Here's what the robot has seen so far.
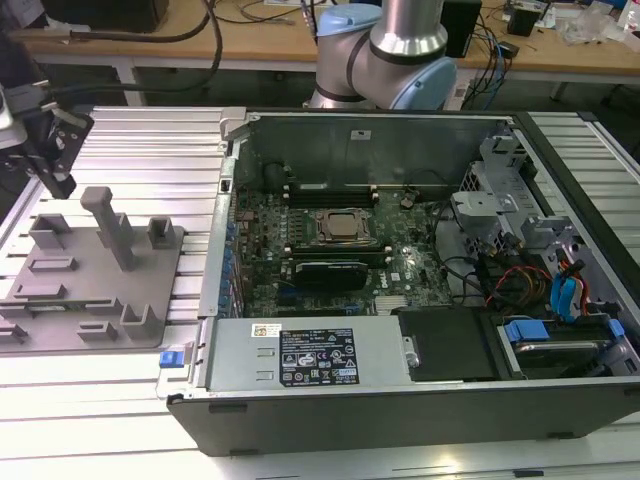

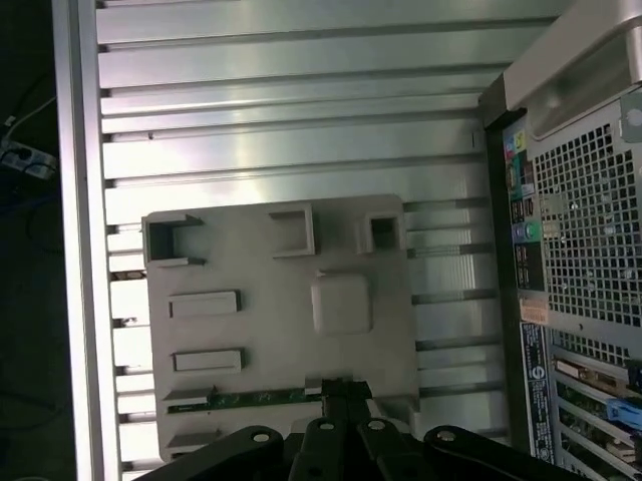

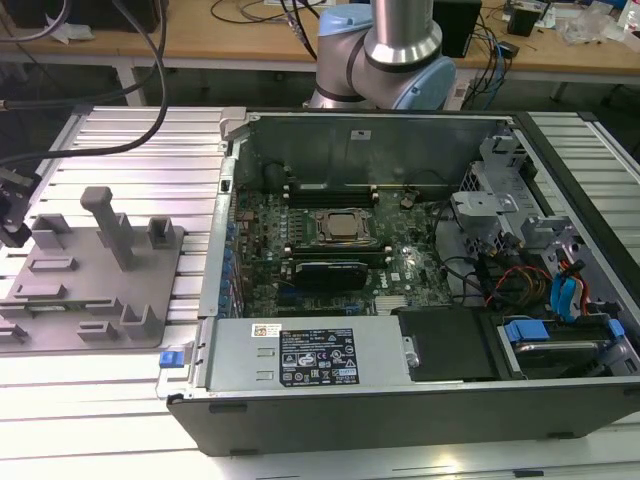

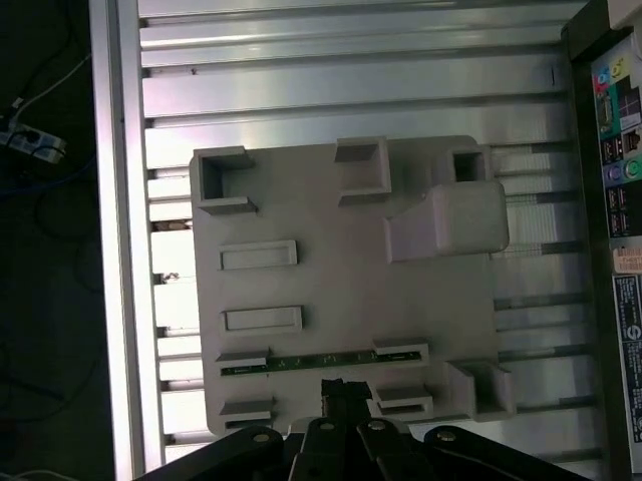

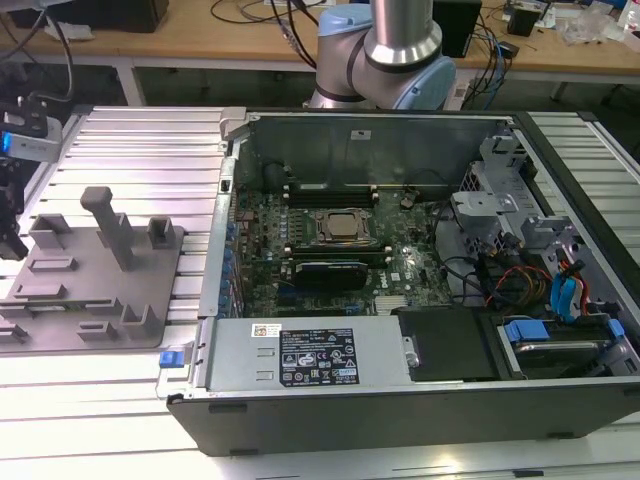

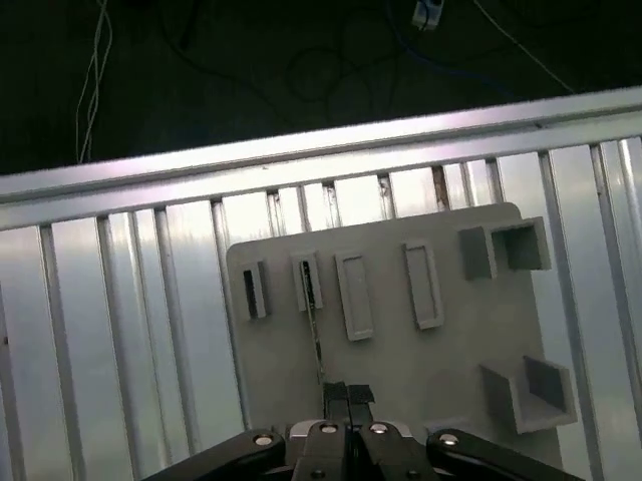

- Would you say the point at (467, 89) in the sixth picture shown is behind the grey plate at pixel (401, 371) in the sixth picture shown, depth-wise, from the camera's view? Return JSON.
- {"estimate": true}
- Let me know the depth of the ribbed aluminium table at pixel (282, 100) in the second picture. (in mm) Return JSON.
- {"estimate_mm": 344}
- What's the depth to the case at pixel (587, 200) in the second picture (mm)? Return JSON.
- {"estimate_mm": 235}
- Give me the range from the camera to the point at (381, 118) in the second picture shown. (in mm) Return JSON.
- {"estimate_mm": 345}
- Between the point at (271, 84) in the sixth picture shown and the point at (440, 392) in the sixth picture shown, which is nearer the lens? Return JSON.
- {"estimate": "point at (440, 392) in the sixth picture shown"}
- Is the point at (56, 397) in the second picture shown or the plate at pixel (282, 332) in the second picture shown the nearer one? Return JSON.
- {"estimate": "plate at pixel (282, 332) in the second picture shown"}
